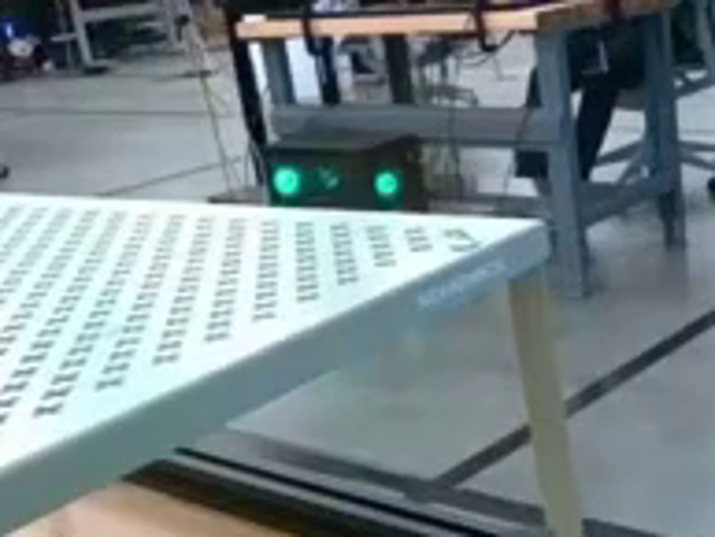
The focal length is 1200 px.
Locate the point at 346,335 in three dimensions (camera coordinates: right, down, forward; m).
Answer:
(-0.001, 0.017, 0.313)

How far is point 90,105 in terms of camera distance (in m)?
5.171

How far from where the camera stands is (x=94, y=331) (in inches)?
13.15

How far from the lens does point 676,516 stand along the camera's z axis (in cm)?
219.2

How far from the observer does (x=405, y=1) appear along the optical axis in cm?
352.7

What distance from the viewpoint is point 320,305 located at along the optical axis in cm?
32.2

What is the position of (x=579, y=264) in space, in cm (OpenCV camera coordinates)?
(65.9, -1.5, 354.6)

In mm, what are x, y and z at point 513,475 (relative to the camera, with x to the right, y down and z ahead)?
(312, 415, 2401)

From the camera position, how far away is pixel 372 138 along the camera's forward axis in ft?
11.670

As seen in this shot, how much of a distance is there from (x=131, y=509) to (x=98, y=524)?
16mm

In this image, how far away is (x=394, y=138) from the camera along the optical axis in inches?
140.00

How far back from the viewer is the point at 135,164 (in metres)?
4.317

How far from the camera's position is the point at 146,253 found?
405 mm
